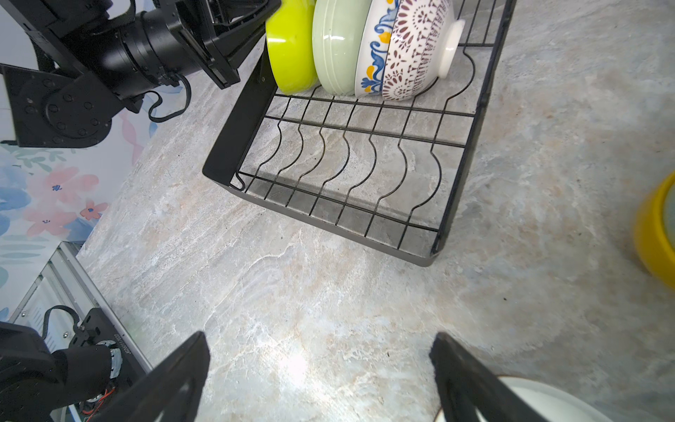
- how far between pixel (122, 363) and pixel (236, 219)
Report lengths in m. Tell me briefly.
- Close to 0.251 metres.
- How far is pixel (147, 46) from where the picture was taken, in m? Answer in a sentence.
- The depth is 0.230 metres.
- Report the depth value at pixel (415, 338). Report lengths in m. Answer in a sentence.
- I'd estimate 0.234 metres.
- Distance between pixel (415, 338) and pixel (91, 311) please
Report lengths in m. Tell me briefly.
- Roughly 0.508 metres.
